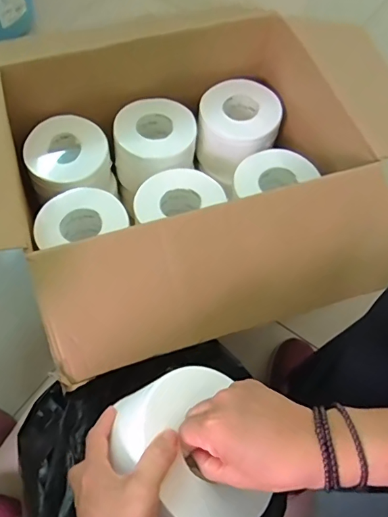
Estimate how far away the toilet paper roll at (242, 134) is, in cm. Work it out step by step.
Endpoints: (229, 79), (229, 187)
True span ≈ 17.9 cm
Span in pixels = 187 − 79 = 108 px
Focal length ≈ 460 px
Depth = focal length × true span / span in pixels = 460 × 17.9 / 108 = 76.2 cm
